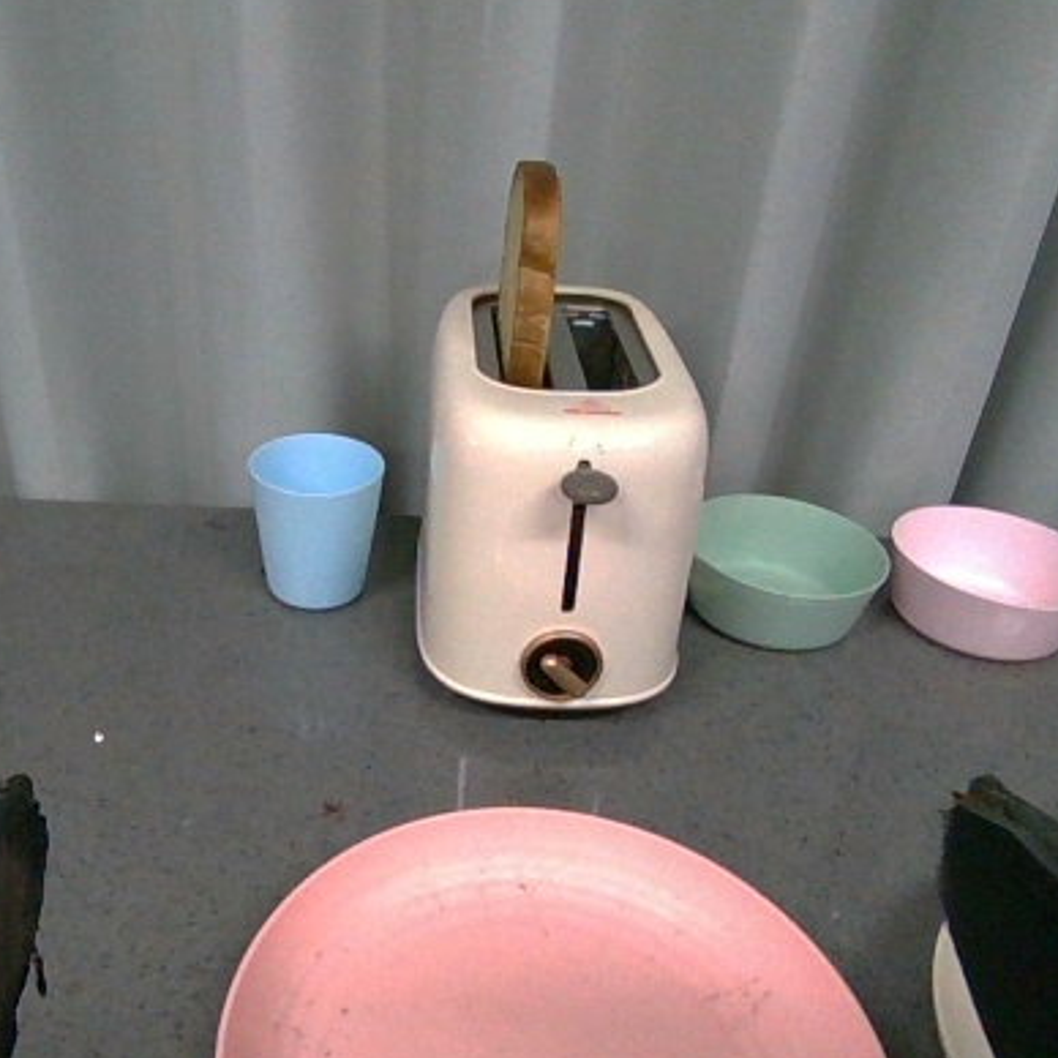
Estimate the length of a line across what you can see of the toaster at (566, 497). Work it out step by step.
Physical size ≈ 12.9 cm
Opposite edges: (426, 487), (698, 508)
Apparent size = √((698 - 426)² + (508 - 487)²) = 273 px
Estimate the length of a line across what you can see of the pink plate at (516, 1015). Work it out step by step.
Physical size ≈ 22.8 cm
Opposite edges: (224, 1017), (863, 1017)
Apparent size = 863 - 224 = 639 px
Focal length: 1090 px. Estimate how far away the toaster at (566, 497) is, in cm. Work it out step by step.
Distance from the camera = focal length · physical size / apparent size = 1090 · 12.9 / 273 = 51.5 cm
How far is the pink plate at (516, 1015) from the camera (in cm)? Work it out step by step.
Distance from the camera = focal length · physical size / apparent size = 1090 · 22.8 / 639 = 38.9 cm
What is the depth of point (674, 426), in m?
0.492
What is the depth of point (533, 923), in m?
0.455
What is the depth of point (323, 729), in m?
0.559
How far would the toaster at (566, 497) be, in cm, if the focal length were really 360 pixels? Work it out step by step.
Distance from the camera = focal length · physical size / apparent size = 360 · 12.9 / 273 = 17.0 cm
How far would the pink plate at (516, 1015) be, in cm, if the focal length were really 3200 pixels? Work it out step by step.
Distance from the camera = focal length · physical size / apparent size = 3200 · 22.8 / 639 = 114.2 cm
